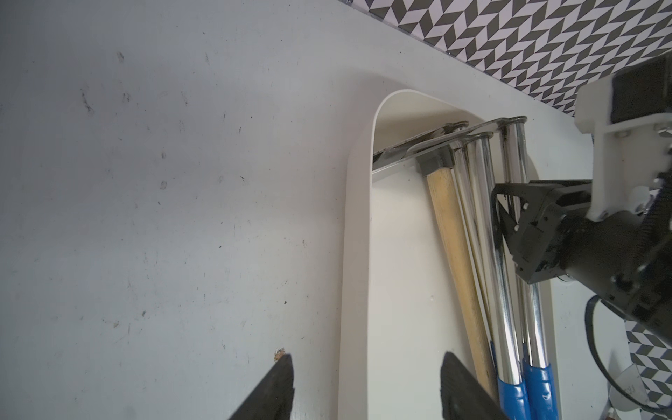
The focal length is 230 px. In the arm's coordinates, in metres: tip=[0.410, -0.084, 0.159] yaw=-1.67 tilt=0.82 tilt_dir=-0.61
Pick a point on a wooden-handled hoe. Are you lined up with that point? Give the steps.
Wooden-handled hoe: at (454, 237)
Where the gripper would land if it went straight down: (275, 306)
Offset right in the picture: about 0.195 m
Offset up in the picture: about 0.069 m
Picture right, in the arm's axes = (cos(yaw), sin(yaw)) = (cos(-1.67), sin(-1.67)) = (-0.099, -0.995)
Picture up, in the arm's axes = (-sin(yaw), cos(yaw)) = (0.995, -0.099)
Move = offset right * picture right + offset up * picture up = 0.195 * (-0.099, -0.995) + 0.069 * (0.995, -0.099) = (0.049, -0.201) m
New position = tip + move = (0.410, -0.084) + (0.049, -0.201) = (0.459, -0.285) m
Distance to move = sqrt(0.049^2 + (-0.201)^2) = 0.207 m
Lined up (within 0.02 m)? 0.207 >= 0.02, so no
